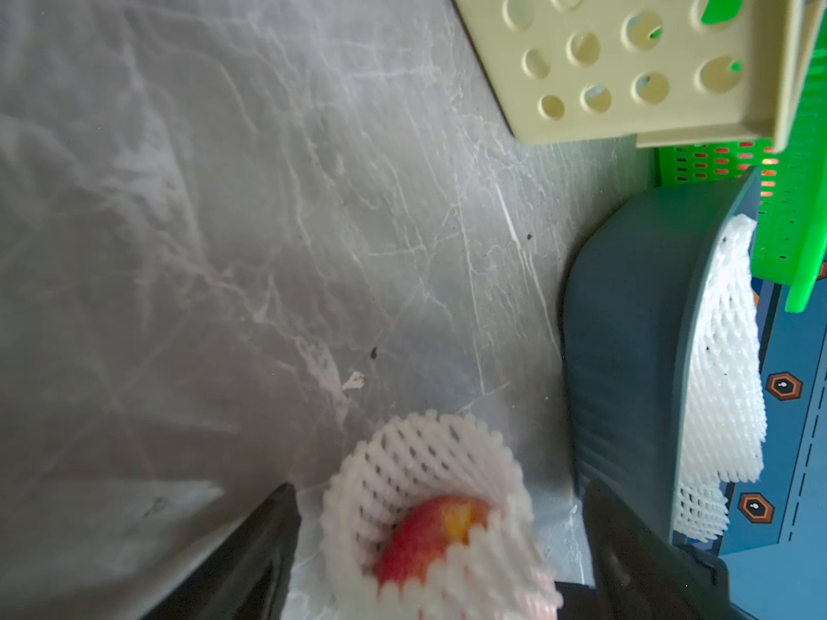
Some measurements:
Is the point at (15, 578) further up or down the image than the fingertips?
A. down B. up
A.
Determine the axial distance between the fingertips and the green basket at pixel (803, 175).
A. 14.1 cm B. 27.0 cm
A.
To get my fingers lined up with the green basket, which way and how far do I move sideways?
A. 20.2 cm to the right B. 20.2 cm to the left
A.
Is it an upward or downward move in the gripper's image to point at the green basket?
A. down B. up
B.
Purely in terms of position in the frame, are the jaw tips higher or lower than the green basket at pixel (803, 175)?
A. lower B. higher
A.
